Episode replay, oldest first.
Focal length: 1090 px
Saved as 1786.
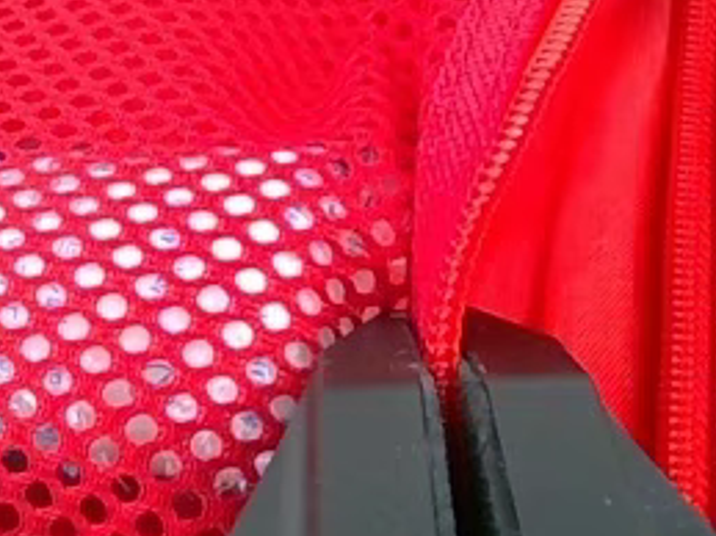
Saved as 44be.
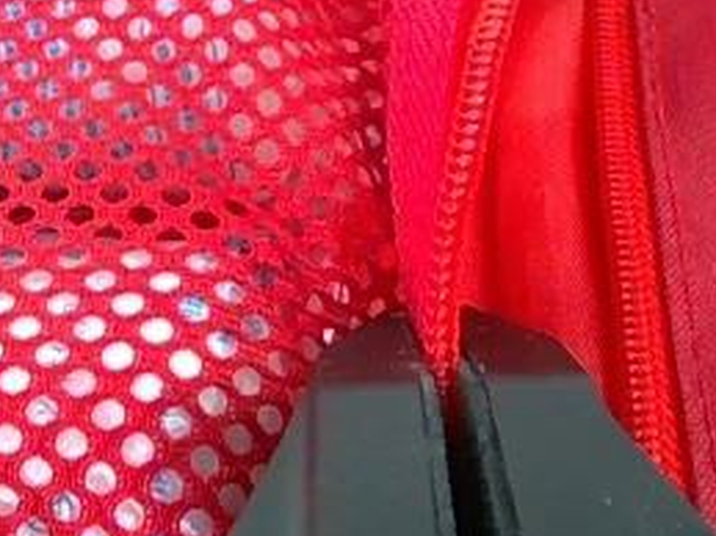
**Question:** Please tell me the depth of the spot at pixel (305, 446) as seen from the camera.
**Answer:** Roughly 7.2 cm

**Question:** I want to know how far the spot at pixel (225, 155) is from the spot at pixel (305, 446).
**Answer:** Roughly 4.6 cm

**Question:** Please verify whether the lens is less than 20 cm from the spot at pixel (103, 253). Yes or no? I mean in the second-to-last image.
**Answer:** Yes

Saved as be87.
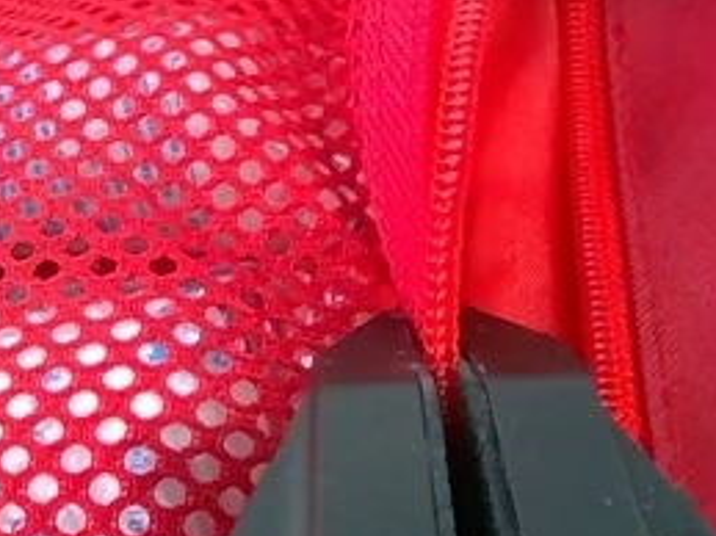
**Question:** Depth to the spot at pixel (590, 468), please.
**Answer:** Roughly 6.9 cm

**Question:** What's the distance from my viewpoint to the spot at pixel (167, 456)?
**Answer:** Roughly 9.9 cm

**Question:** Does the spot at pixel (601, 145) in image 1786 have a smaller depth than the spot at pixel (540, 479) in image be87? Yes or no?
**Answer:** No

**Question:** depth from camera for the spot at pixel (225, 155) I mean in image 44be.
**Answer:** Roughly 11.0 cm

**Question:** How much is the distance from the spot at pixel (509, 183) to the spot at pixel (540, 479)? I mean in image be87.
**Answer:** Roughly 5.5 cm

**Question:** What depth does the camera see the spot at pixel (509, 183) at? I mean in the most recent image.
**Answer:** Roughly 11.8 cm

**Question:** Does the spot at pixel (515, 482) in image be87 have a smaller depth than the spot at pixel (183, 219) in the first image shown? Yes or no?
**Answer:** Yes

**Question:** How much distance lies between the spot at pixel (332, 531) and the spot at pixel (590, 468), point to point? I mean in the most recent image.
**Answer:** Roughly 1.7 cm

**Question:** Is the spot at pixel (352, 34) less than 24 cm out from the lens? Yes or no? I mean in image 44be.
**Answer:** Yes

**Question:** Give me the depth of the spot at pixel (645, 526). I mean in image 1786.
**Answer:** Roughly 6.5 cm

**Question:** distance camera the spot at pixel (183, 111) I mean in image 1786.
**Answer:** Roughly 11.8 cm

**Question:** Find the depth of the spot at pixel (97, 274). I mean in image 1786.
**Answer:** Roughly 10.1 cm

